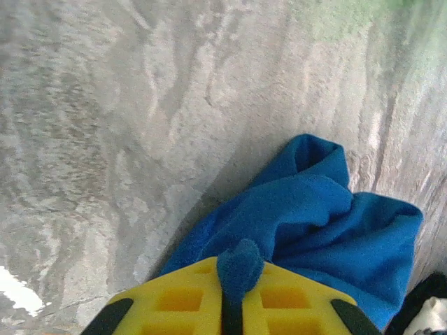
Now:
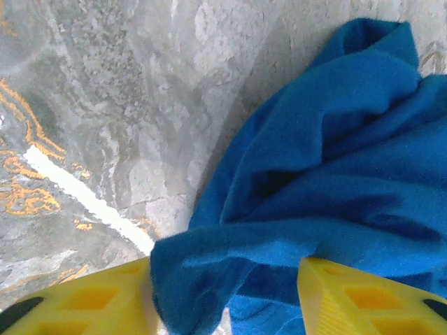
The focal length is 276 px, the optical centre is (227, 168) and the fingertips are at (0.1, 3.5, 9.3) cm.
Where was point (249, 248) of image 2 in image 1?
out of view
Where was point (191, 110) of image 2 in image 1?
[150, 204]
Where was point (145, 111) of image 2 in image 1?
[101, 207]
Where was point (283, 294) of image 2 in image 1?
out of view
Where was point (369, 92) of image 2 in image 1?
[314, 209]
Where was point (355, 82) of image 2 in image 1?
[304, 200]
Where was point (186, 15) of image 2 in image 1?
[163, 117]
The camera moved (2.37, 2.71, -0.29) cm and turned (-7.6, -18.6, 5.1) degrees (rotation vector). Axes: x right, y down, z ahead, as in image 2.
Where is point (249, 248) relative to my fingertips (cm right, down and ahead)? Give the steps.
Same point in image 1: out of view, so can't triangulate
Depth ≈ 7.8 cm
Right of the camera = (x − centre x) × depth / focal length = (249 − 227) × 7.8 / 276 = 0.6 cm
Down from the camera = (y − centre y) × depth / focal length = (248 − 168) × 7.8 / 276 = 2.3 cm
From the fingertips = (right, down, depth) − fingertips = (0.6, 2.3, 7.8) − (0.1, 3.5, 9.3) = (0.5, -1.2, -1.5) cm
Between the fingers? maybe
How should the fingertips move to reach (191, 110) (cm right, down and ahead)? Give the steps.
Same point in image 1: (150, 204)
Lens distortion: small
Without the rotation = (150, 204) rotated by (7.6, 18.6, -5.1) degrees = (244, 169)
Parallax in y = 169 − 110 = 59 px
Pixels from centre = 169 − 168 = 1 px
Depth = (focal length × move down − pixels from centre × move ahead) / parallax = (276 × 2.71 − 1 × (-0.29)) / 59 = (747.96 − (-0.29)) / 59 = 748.25 / 59 = 12.7 cm
Right of the camera = (x − centre x) × depth / focal length = (191 − 227) × 12.7 / 276 = -1.7 cm
Down from the camera = (y − centre y) × depth / focal length = (110 − 168) × 12.7 / 276 = -2.7 cm
From the fingertips = (right, down, depth) − fingertips = (-1.7, -2.7, 12.7) − (0.1, 3.5, 9.3) = (-1.8, -6.2, 3.4) cm
Between the fingers? no
